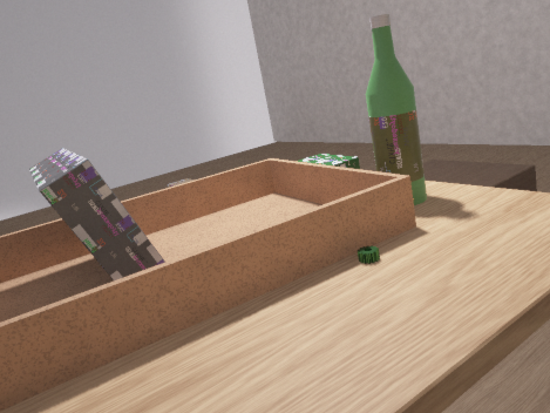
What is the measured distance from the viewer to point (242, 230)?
785 millimetres

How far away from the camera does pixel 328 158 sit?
3.178ft

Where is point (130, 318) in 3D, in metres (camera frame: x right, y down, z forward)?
(-0.145, 0.112, 0.477)

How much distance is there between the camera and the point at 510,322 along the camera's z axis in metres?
0.41

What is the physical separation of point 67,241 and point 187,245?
0.21 meters

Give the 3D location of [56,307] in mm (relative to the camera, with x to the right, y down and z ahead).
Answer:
(-203, 94, 441)

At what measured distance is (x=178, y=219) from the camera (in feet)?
2.93

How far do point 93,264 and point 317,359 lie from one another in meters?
0.48

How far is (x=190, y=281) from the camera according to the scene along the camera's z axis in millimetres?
503

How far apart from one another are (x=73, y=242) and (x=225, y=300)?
0.41 metres

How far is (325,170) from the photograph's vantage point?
799 mm

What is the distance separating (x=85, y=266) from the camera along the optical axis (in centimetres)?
76.1

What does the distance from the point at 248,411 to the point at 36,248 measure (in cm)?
56.4

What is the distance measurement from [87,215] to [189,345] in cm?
17.9

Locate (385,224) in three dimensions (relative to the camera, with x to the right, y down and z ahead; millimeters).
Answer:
(149, 24, 630)

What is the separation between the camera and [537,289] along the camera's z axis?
448 millimetres

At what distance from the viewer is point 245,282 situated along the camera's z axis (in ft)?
1.76
